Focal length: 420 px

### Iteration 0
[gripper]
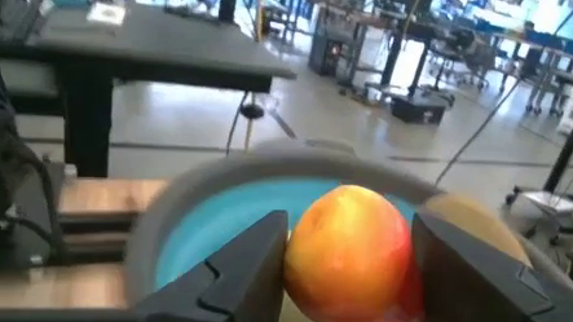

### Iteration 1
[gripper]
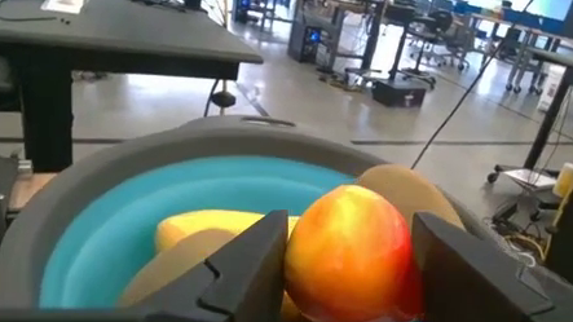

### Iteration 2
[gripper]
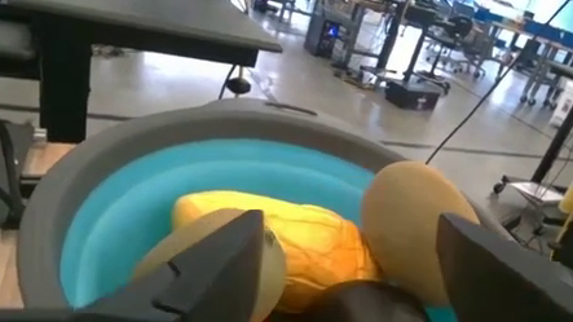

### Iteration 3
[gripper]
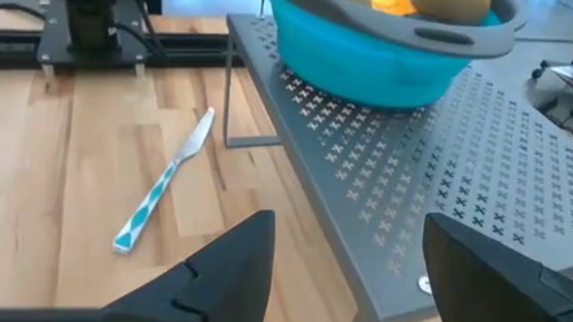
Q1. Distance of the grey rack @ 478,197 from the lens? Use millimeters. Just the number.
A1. 239

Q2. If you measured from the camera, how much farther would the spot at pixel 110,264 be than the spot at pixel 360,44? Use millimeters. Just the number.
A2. 114

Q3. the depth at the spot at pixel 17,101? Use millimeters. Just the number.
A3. 497

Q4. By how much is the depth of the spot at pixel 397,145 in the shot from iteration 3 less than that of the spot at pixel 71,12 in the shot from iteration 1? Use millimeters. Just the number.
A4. 573

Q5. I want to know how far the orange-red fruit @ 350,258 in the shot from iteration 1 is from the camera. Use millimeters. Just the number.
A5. 82

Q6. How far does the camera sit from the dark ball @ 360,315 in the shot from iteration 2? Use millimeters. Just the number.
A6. 167

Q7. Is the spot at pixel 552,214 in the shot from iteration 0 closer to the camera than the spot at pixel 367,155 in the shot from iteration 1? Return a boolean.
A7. false

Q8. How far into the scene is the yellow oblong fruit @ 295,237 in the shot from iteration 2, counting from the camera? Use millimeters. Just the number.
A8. 201

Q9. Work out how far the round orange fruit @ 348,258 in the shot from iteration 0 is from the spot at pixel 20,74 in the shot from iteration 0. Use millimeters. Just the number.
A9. 855

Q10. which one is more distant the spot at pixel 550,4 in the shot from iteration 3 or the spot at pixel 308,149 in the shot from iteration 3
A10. spot at pixel 550,4 in the shot from iteration 3

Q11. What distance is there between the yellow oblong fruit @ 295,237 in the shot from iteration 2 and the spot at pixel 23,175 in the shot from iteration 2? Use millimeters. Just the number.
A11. 414

